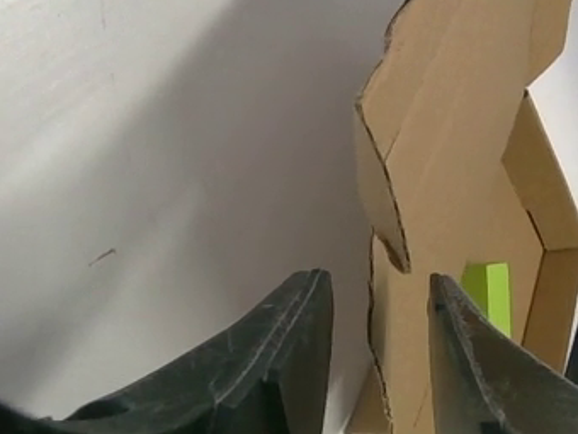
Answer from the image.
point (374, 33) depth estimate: 30 cm
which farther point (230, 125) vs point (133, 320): Point (230, 125)
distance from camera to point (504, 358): 9 cm
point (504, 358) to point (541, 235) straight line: 37 cm
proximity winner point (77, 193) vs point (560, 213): Point (77, 193)
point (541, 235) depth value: 43 cm
